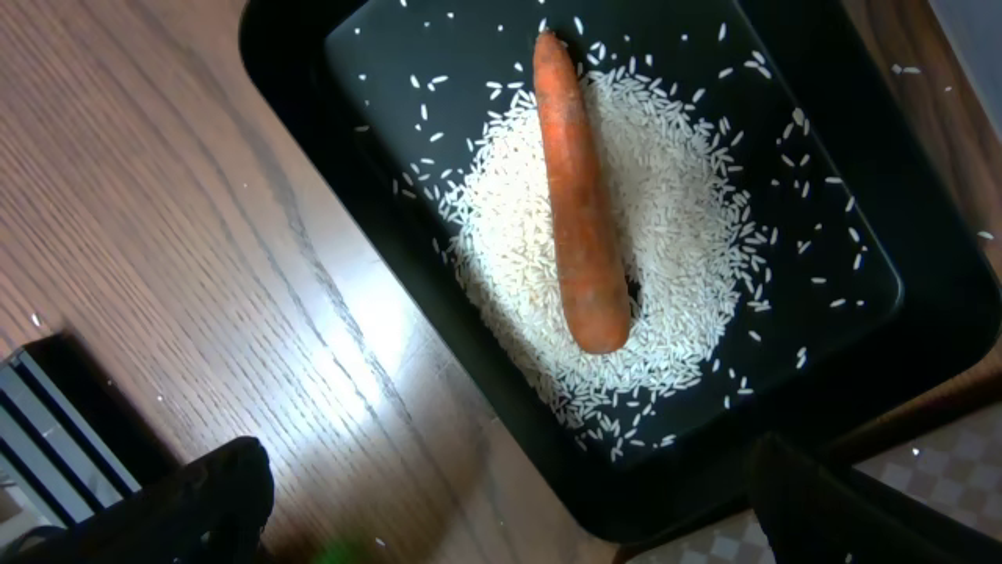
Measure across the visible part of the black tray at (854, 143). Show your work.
Actual size: about 19.1 cm
Opposite edges: (411, 297), (860, 40)
Size in the image = sqrt((860 - 411)^2 + (297 - 40)^2) = 517 px
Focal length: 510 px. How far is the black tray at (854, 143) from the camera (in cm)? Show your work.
Depth = focal length * actual size / size in the image = 510 * 19.1 / 517 = 18.8 cm
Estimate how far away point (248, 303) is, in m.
0.256
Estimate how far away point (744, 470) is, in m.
0.222
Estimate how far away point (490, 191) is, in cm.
23.1
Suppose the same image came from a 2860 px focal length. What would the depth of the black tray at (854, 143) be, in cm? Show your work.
Depth = focal length * actual size / size in the image = 2860 * 19.1 / 517 = 105.7 cm
